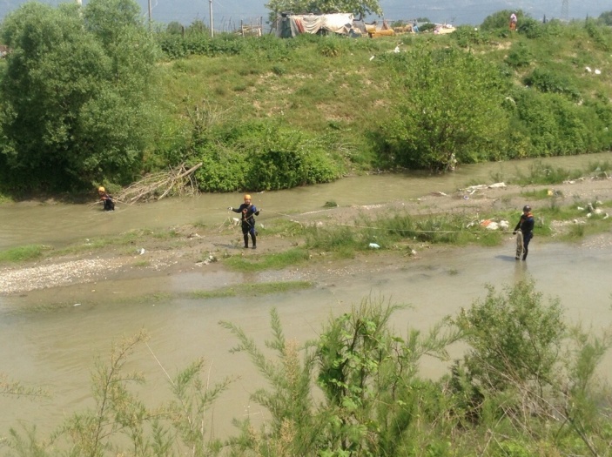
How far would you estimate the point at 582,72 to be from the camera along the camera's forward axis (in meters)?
37.1

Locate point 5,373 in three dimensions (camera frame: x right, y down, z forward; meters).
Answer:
(-4.78, 2.31, 10.68)

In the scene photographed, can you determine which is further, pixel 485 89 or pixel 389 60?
pixel 389 60

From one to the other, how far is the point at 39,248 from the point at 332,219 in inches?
303

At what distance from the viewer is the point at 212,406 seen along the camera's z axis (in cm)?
924

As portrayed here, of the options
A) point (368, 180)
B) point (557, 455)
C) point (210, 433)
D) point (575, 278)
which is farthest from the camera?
point (368, 180)

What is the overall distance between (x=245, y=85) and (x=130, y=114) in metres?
9.53

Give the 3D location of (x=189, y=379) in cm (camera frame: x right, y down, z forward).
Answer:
(-102, 132, 589)

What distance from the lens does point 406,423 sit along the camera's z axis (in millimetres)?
5543

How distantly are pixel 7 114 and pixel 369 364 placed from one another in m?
20.4

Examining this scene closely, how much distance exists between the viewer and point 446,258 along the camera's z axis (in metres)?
15.9

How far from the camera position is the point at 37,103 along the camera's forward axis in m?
22.3

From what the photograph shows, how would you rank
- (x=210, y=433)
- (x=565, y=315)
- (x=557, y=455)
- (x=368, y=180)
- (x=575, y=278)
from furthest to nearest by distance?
(x=368, y=180) > (x=575, y=278) > (x=565, y=315) > (x=210, y=433) > (x=557, y=455)

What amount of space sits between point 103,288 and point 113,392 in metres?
9.27

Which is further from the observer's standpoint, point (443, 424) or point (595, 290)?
point (595, 290)

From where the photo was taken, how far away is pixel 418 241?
55.3 feet

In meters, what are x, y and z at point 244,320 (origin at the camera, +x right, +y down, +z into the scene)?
(-1.16, 1.73, 12.59)

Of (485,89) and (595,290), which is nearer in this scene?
(595,290)

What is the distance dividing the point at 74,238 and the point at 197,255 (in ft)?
15.2

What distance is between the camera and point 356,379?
5926mm

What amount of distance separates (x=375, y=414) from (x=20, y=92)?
2053cm

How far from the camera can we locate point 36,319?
1284 centimetres

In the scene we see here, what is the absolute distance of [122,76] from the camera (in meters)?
22.8
